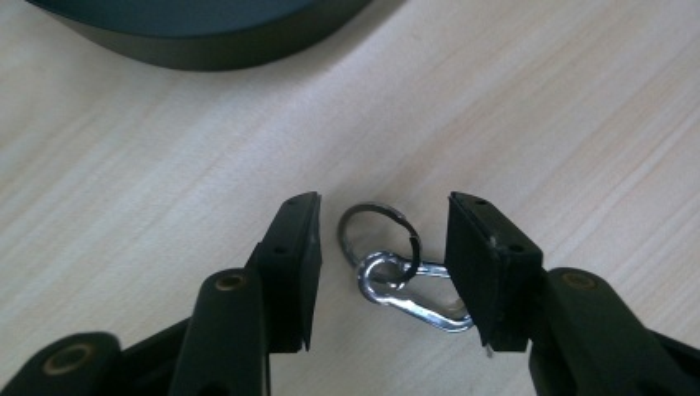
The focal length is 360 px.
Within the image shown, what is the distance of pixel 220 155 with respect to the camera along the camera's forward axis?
0.122m

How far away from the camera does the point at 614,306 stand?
0.201 ft

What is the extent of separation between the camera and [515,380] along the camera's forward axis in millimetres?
135

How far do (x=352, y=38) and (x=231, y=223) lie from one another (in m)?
0.077

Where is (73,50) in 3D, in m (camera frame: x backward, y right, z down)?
(-0.116, -0.090, -0.048)

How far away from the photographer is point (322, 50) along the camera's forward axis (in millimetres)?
124

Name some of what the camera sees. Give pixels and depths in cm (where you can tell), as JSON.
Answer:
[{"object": "dark key ring", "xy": [378, 233]}, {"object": "small silver carabiner", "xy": [410, 291], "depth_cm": 12.9}]

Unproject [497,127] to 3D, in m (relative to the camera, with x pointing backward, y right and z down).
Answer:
(-0.131, 0.054, -0.026)

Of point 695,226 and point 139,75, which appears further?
point 695,226

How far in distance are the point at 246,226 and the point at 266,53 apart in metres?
0.058

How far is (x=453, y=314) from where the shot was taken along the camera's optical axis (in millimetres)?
130

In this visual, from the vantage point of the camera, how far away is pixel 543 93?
0.432 ft

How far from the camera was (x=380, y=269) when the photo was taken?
5.00 inches

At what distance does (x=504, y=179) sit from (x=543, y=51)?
4.9 cm

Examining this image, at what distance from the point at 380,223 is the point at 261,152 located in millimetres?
48

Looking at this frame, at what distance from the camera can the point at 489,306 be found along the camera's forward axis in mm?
76

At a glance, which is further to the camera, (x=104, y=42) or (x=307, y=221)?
(x=104, y=42)

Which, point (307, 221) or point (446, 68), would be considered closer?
point (307, 221)
